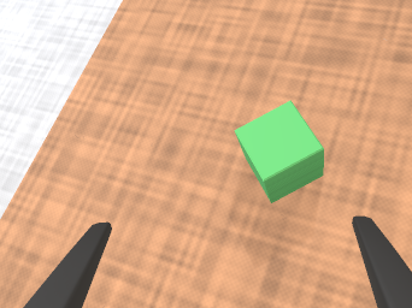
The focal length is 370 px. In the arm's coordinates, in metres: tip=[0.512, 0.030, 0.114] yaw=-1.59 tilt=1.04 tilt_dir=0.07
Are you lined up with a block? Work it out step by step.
Block: at (282, 151)
Spot straight below the gripper: (249, 246)
Offset right in the image ≈ 0.021 m
Offset up in the image ≈ 0.036 m
Image right, in the arm's axes = (cos(yaw), sin(yaw)) = (cos(-1.59), sin(-1.59)) = (-0.019, -1.000)
Image up, in the arm's axes = (-sin(yaw), cos(yaw)) = (1.000, -0.019)
Move = offset right · image right + offset up · image up = 0.021 · (-0.019, -1.000) + 0.036 · (1.000, -0.019) = (0.036, -0.022) m
New position = tip + move = (0.512, 0.030) + (0.036, -0.022) = (0.548, 0.008) m
Length of the move = √(0.036² + (-0.022)²) = 0.042 m
Lined up (within 0.02 m)? 0.042 ≥ 0.02, so no
